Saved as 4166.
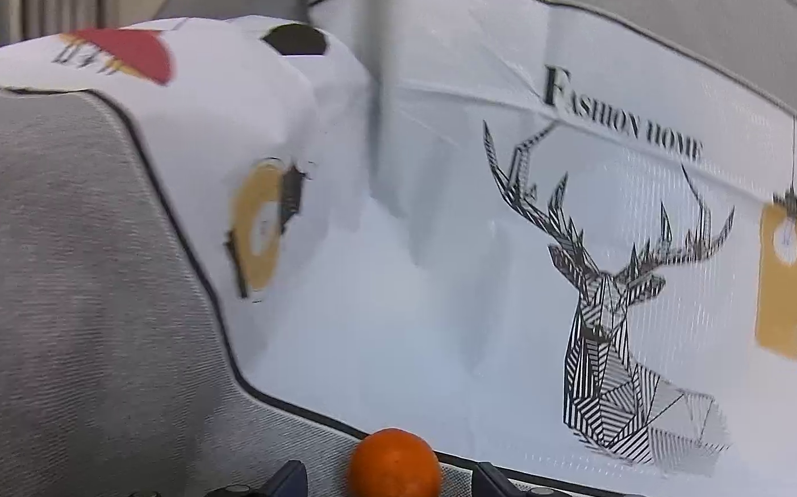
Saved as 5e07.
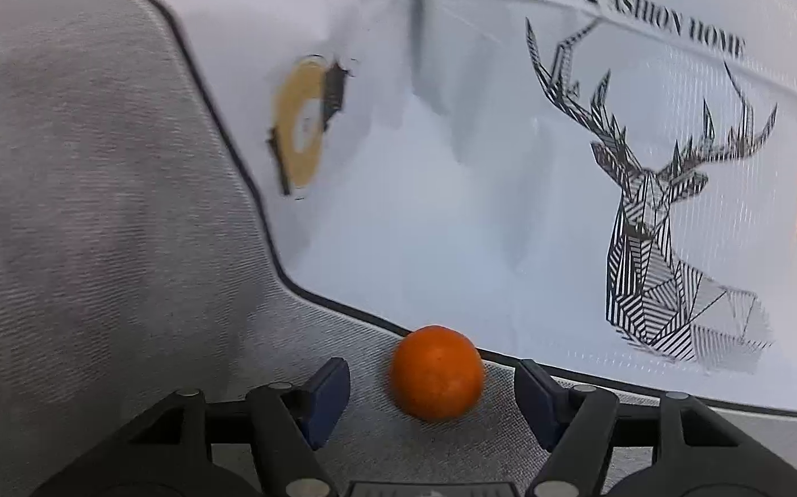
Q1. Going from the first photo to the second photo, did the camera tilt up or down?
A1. down

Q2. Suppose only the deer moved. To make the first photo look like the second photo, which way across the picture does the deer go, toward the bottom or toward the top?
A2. toward the top

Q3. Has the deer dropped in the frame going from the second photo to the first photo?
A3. yes

